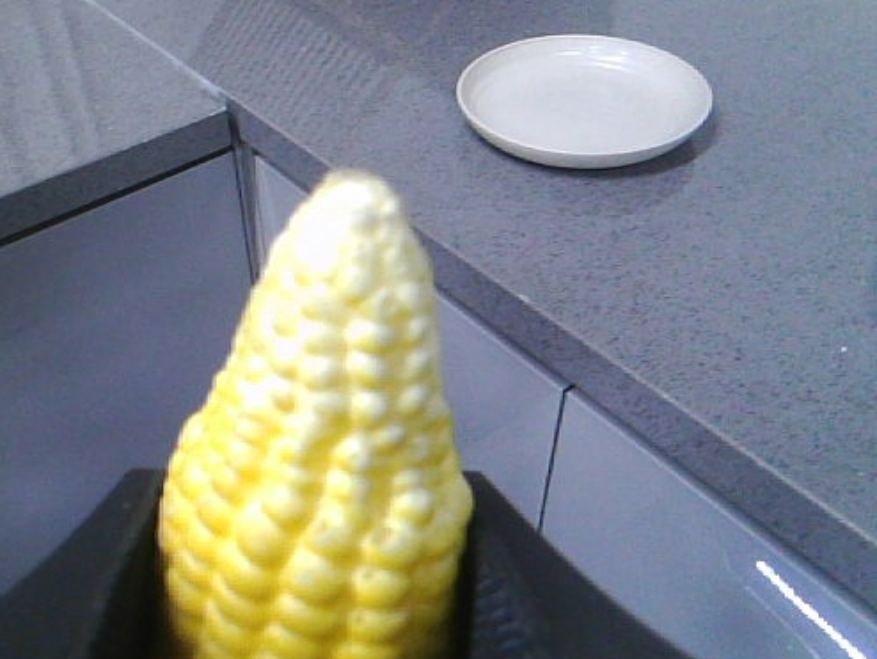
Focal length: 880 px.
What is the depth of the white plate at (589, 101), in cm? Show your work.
Actual size ≈ 20.5 cm
Edge pixels: (458, 101), (711, 101)
Apparent size = 711 − 458 = 253 px
Distance = focal length × actual size / apparent size = 880 × 20.5 / 253 = 71.3 cm
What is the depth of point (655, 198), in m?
0.67
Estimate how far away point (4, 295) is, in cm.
78.3
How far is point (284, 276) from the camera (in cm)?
10.2
